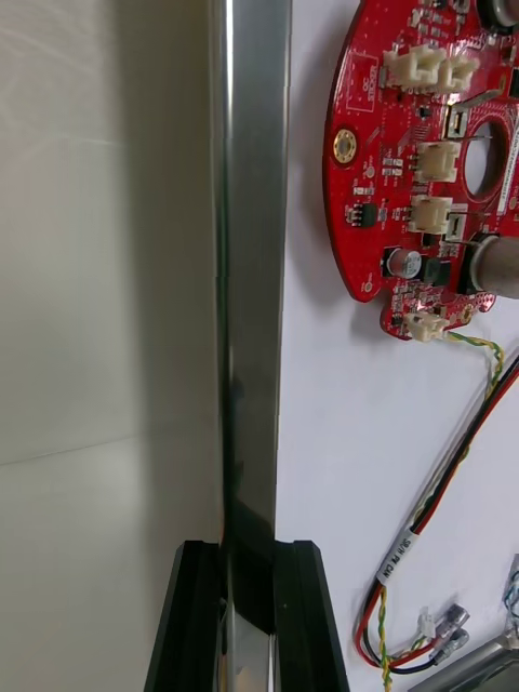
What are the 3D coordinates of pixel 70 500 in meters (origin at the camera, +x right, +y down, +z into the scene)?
(-0.050, 0.043, 0.119)

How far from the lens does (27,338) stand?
10.0 centimetres

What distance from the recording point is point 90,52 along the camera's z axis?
8.7 centimetres

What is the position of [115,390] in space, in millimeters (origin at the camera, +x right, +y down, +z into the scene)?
(-36, 12, 113)

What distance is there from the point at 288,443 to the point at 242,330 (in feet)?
0.260

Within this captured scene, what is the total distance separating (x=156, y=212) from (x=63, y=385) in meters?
0.049

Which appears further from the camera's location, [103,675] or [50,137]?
[103,675]

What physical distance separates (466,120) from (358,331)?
0.070m

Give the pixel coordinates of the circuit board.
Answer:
(428, 162)

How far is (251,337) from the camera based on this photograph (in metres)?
0.079

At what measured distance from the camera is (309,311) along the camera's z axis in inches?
5.19

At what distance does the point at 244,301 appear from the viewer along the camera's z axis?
76mm

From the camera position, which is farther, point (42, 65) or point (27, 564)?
point (27, 564)

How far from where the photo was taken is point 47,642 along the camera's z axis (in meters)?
0.131

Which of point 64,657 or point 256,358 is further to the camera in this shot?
point 64,657

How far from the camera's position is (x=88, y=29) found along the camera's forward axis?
85 millimetres

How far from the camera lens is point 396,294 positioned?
13.8 cm

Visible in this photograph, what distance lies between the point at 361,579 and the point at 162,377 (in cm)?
14.8
